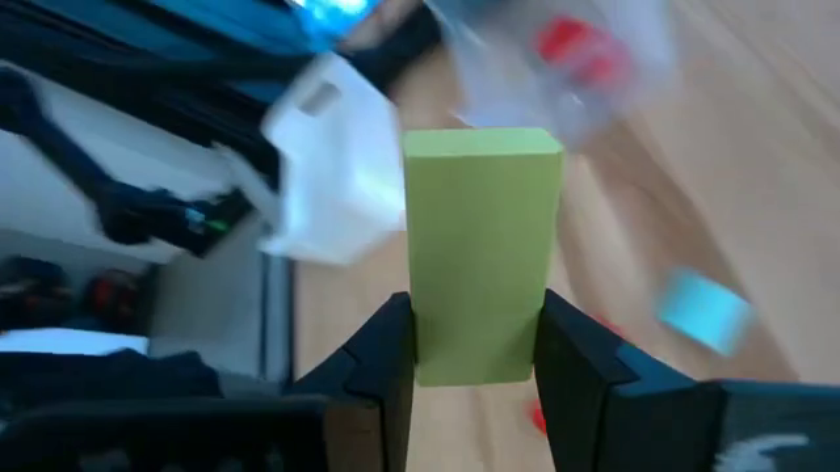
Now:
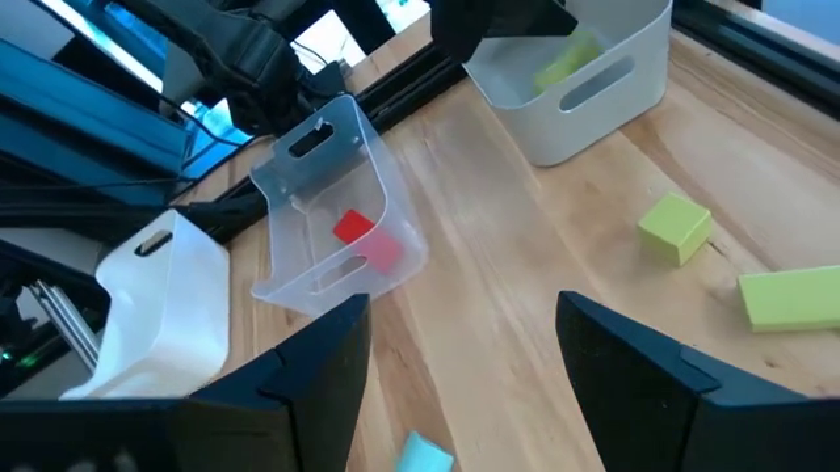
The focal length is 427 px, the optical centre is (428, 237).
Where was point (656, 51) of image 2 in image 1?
out of view
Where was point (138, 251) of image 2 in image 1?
[303, 109]
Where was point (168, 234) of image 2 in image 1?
[331, 85]
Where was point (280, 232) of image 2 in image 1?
[463, 60]
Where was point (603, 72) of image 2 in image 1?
out of view
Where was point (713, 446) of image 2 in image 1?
on the gripper
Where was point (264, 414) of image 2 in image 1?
on the gripper
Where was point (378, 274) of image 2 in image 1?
[611, 87]
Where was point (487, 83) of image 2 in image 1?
out of view
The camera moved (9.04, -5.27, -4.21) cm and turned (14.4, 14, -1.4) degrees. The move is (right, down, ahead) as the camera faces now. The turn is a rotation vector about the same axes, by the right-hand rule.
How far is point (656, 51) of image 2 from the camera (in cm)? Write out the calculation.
In image 1: out of view, so can't triangulate
Depth by eye: about 29.8 cm
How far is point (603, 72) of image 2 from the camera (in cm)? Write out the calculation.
In image 1: out of view, so can't triangulate
Depth by eye: about 29.5 cm
